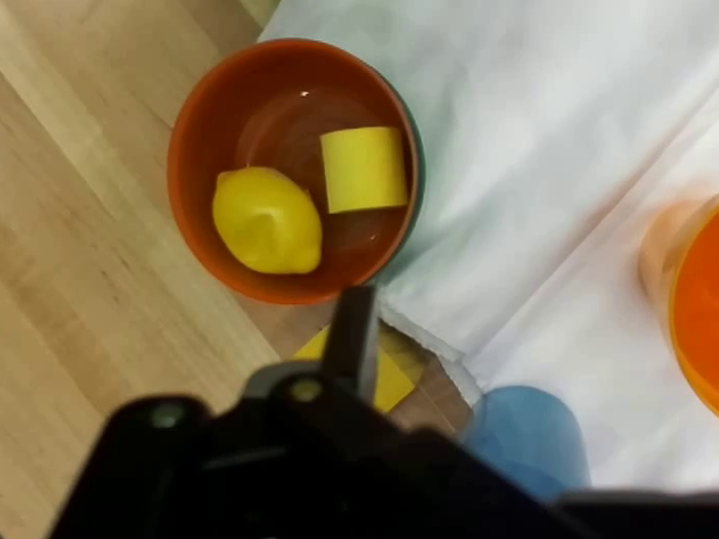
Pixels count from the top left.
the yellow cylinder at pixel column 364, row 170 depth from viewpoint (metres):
0.340
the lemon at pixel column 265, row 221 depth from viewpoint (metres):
0.351
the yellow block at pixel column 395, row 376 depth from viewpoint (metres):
0.357
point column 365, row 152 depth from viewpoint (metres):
0.339
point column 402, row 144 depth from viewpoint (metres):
0.354
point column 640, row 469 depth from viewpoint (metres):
0.379
